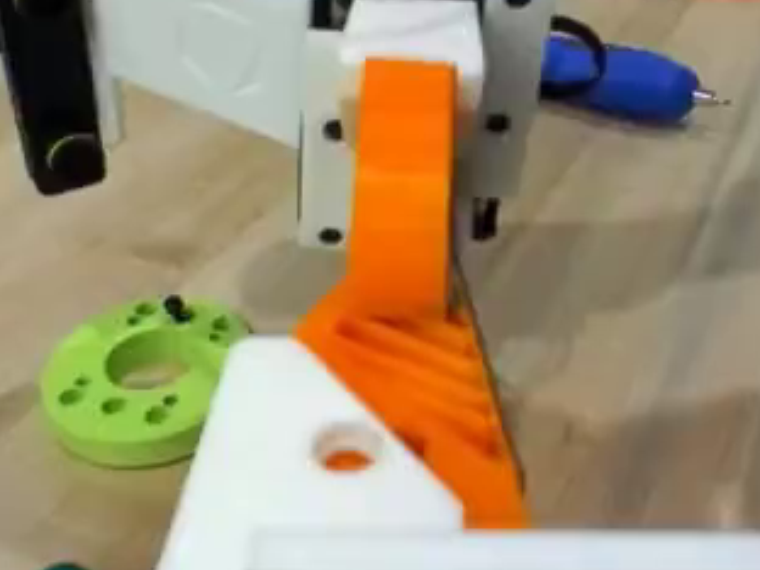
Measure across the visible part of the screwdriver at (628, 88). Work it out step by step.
Actual span ≈ 4.5 cm
Edge pixels: (623, 117), (636, 50)
Apparent span = √((636 - 623)² + (117 - 50)²) = 68 px
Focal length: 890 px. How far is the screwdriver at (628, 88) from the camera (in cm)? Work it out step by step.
Distance = focal length · actual span / apparent span = 890 · 4.5 / 68 = 58.9 cm
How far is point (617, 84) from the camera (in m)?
0.591
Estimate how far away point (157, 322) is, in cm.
39.6
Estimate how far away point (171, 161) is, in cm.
55.4
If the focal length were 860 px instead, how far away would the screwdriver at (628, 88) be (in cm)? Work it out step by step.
Distance = focal length · actual span / apparent span = 860 · 4.5 / 68 = 56.9 cm
